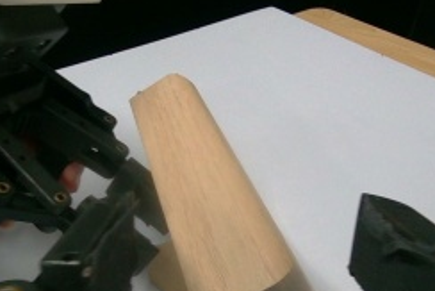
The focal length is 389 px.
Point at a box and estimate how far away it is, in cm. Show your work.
Location: (230, 249)
Edge pixels: (182, 273), (271, 222)
Size in the image = sqrt((271 - 182)^2 + (273 - 222)^2) = 103 px
Physical size ≈ 3.0 cm
Depth = focal length * physical size / size in the image = 389 * 3.0 / 103 = 11.3 cm
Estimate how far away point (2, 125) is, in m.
0.176
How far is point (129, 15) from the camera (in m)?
0.808
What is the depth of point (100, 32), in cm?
79.5
